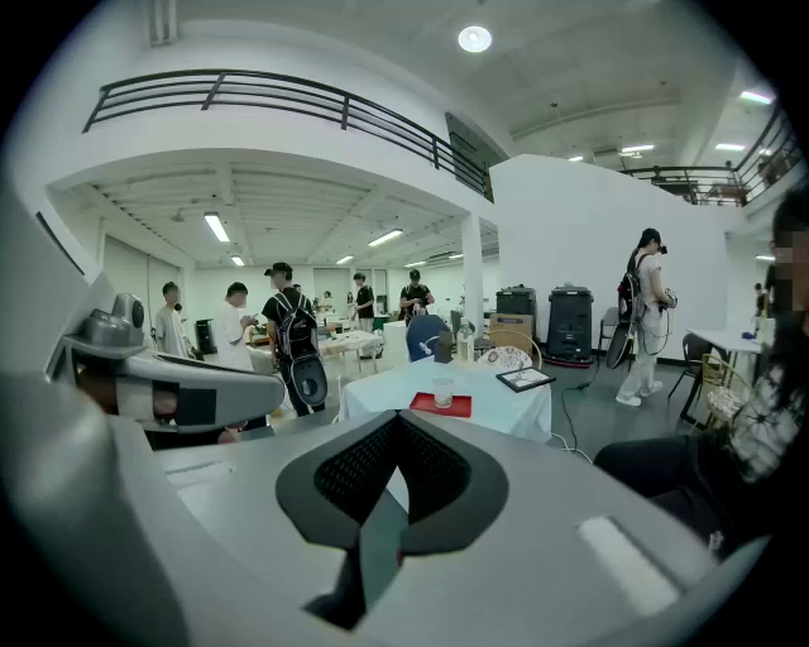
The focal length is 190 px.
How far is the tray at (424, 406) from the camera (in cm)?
62.6
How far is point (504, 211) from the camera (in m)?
3.077
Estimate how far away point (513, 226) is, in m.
2.998
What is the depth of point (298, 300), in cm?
159.6
